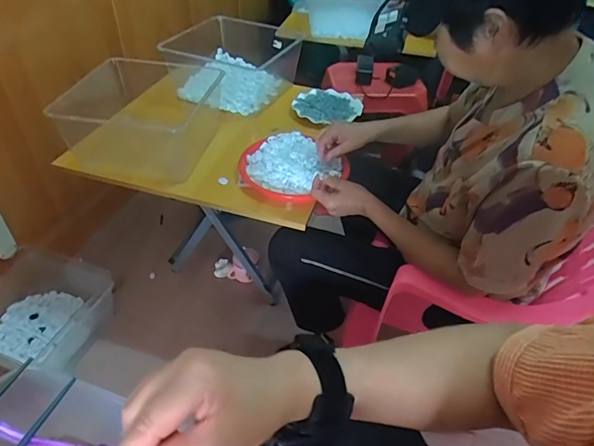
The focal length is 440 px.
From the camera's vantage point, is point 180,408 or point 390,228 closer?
point 180,408

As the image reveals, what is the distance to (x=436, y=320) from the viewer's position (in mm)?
897

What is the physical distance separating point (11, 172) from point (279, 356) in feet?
3.78

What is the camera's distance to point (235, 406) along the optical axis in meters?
0.29

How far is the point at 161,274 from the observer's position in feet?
4.70

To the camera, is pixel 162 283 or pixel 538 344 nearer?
pixel 538 344

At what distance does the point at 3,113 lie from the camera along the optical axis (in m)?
1.12

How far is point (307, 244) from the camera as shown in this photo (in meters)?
0.90

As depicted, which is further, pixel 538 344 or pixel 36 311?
pixel 36 311

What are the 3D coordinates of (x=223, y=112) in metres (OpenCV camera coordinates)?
(-0.203, -0.308, 1.221)

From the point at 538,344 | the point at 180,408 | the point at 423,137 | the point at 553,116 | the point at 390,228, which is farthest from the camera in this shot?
the point at 423,137

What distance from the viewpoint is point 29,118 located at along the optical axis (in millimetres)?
1167

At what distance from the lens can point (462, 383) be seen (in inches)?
14.71

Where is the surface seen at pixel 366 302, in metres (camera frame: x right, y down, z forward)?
(0.149, 0.170, 0.936)

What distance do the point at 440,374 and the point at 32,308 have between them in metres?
1.23

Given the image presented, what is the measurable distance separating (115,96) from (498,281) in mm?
1057

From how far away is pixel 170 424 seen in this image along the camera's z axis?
0.27 metres

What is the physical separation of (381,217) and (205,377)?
0.59 metres

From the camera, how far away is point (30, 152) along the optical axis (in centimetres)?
120.0

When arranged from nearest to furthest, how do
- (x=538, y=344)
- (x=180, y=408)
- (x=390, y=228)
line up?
(x=180, y=408)
(x=538, y=344)
(x=390, y=228)

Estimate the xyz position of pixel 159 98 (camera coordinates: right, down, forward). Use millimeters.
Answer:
(-390, -355, 1247)

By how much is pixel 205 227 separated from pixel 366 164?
0.56 m

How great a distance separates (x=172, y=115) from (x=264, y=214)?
1.796 ft
